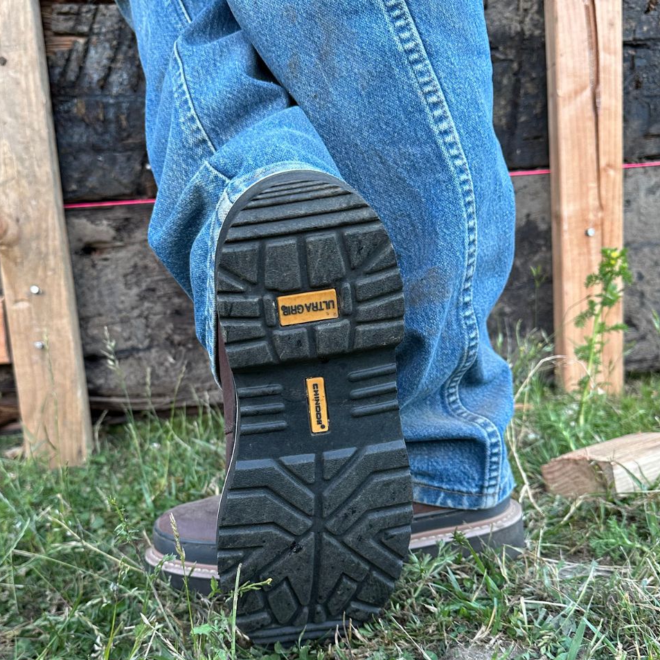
1. From the camera, how far is the brown leather boot at pixel <303, 416>? Reply in plain English.
The brown leather boot at pixel <303, 416> sits about 76.0 centimeters away.
2. Give the depth of pixel <227, 563> relative to the camera. Reply in plain English.
Roughly 77.1 centimeters.
3. Please verify whether the lens is less than 100 centimeters from pixel <307, 409>. (Y/N)
Y
4. Say how far pixel <203, 187> is from the brown leather boot at pixel <303, 416>. Reply in plain English.
Estimated: 17.3 centimeters.
